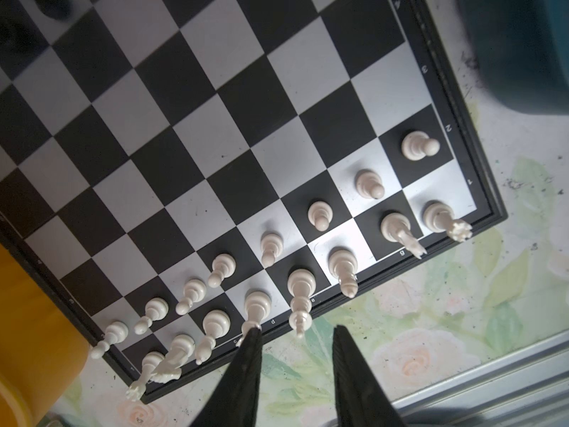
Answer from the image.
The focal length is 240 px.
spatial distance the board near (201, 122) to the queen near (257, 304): 12.0 cm
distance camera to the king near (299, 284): 16.3 cm
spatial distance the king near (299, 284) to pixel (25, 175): 20.1 cm
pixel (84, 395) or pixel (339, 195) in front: pixel (339, 195)
